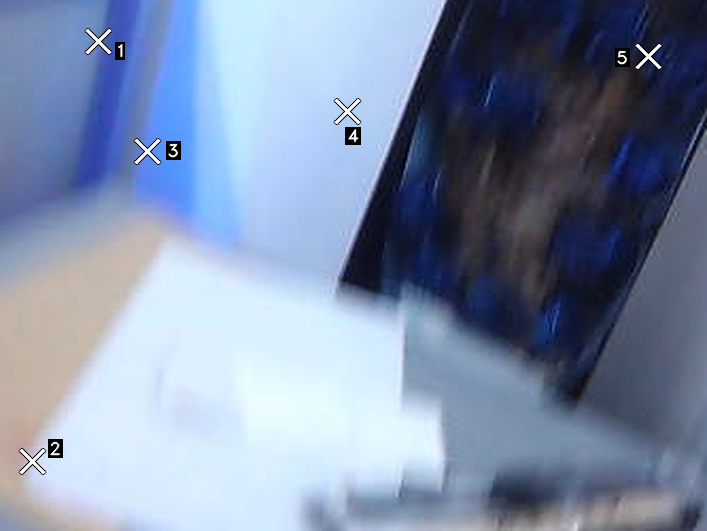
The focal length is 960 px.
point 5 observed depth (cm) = 69.4
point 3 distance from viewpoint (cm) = 98.1
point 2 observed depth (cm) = 41.2
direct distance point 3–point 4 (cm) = 22.2
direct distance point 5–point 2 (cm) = 50.5
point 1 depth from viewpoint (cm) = 84.5
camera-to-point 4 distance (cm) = 88.7
